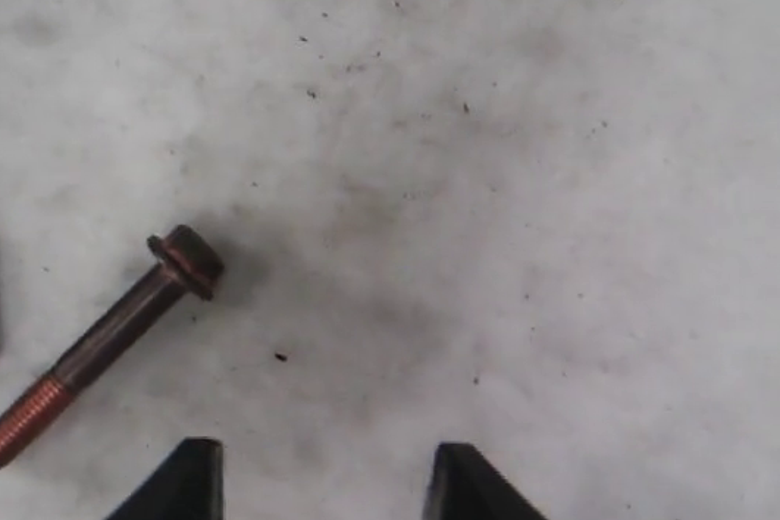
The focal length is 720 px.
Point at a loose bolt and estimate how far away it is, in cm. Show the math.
Position in the image: (106, 344)
Endpoints: (9, 407), (208, 244)
Span in the image = sqrt((208 - 9)^2 + (407 - 244)^2) = 257 px
Real span: about 6.2 cm
Distance from the camera = focal length * real span / span in the image = 720 * 6.2 / 257 = 17.4 cm
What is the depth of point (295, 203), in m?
0.19
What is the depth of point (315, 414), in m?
0.18
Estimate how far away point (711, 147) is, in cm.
18.5
